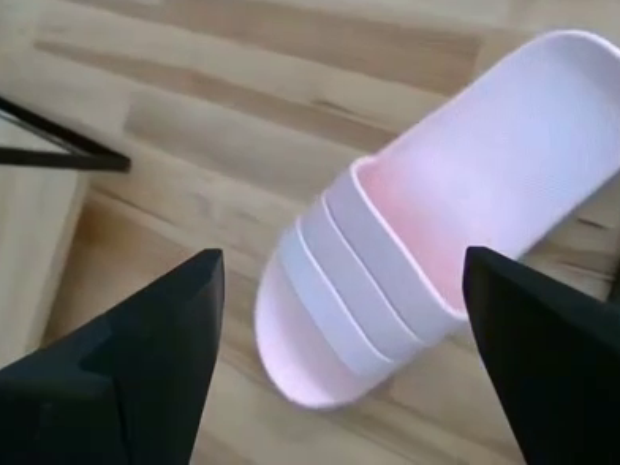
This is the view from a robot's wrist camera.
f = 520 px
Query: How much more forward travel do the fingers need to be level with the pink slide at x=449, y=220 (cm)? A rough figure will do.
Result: 15
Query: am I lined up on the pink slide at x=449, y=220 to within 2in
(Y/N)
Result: N.
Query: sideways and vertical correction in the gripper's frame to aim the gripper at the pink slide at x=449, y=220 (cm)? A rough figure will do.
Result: right by 7 and down by 6
